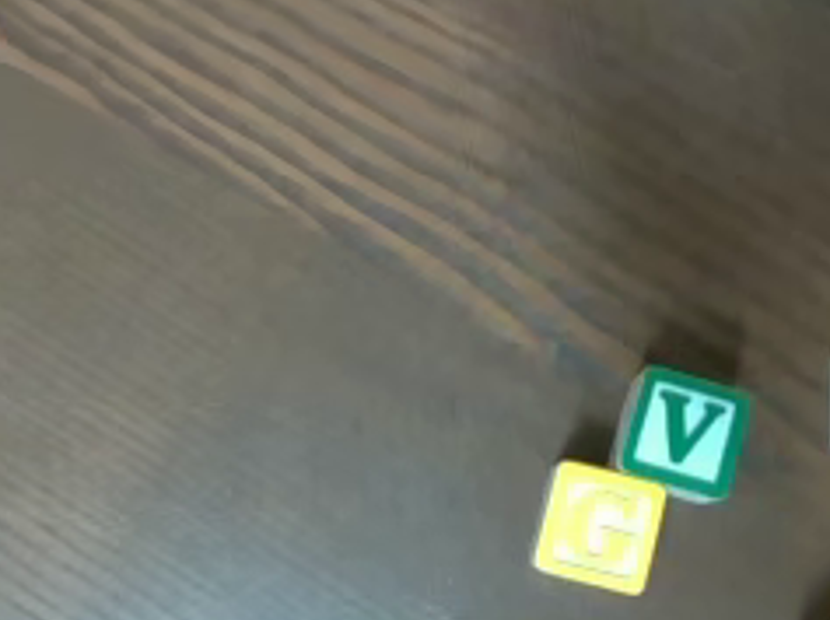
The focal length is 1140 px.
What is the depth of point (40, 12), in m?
0.360
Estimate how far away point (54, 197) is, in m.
0.351
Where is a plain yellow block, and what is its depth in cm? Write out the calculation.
Pixel: (607, 509)
Endpoints: (546, 514), (658, 542)
Apparent size = √((658 - 546)² + (542 - 514)²) = 115 px
True size ≈ 3.1 cm
Depth = focal length × true size / apparent size = 1140 × 3.1 / 115 = 30.7 cm
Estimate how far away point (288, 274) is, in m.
0.346
